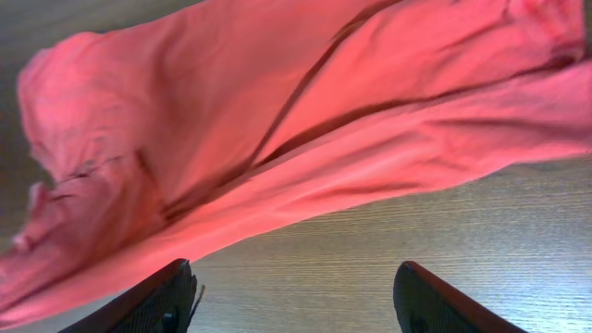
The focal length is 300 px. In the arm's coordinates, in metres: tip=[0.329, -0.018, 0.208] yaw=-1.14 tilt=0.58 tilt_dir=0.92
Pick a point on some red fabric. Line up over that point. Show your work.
Red fabric: pixel (235, 118)
Going straight down, the gripper lands at: (358, 217)
Gap right in the image ≈ -0.136 m
Gap up in the image ≈ 0.107 m
Image right, in the arm's axes = (cos(yaw), sin(yaw)) = (cos(-1.14), sin(-1.14)) = (0.418, -0.909)
Image up, in the arm's axes = (-sin(yaw), cos(yaw)) = (0.909, 0.418)
Move = gap right × image right + gap up × image up = -0.136 × (0.418, -0.909) + 0.107 × (0.909, 0.418) = (0.040, 0.168) m
New position = tip + move = (0.329, -0.018) + (0.040, 0.168) = (0.369, 0.150) m
Distance to move = √(0.040² + 0.168²) = 0.173 m
Already lined up (within 0.02 m)? 0.173 ≥ 0.02, so no
